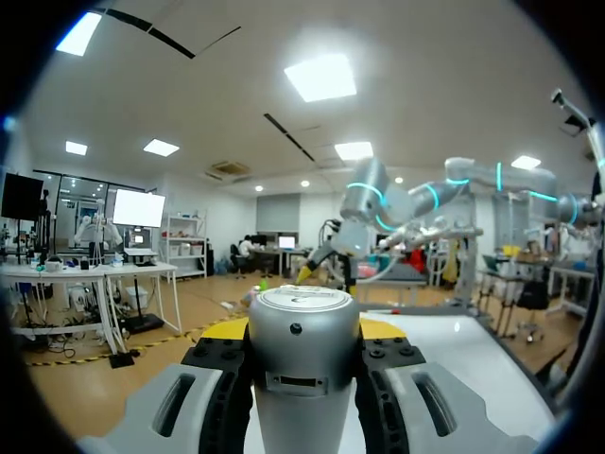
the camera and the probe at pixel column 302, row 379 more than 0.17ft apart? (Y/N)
Y
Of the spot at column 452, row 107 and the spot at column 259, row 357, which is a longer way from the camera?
The spot at column 452, row 107
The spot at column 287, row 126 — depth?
8.4ft
